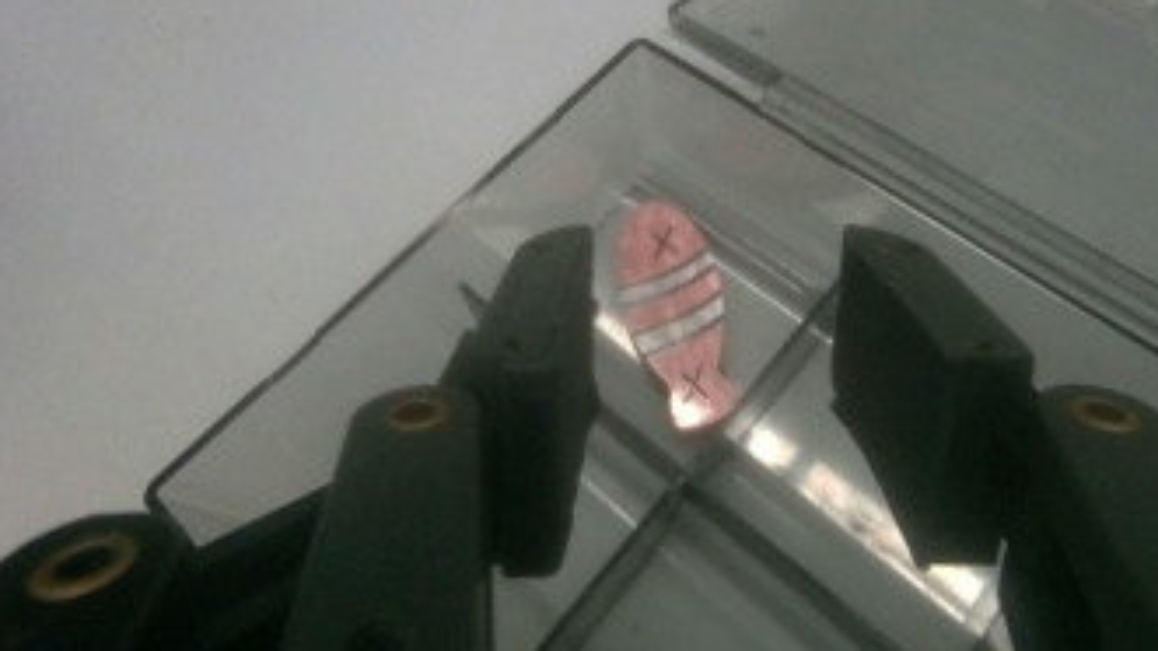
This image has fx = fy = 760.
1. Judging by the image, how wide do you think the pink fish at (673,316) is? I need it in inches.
0.9 inches
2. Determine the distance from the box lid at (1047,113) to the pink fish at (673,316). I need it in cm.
11.2 centimetres
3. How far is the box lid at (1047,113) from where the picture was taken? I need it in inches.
7.7 inches
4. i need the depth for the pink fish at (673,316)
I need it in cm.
17.0 centimetres
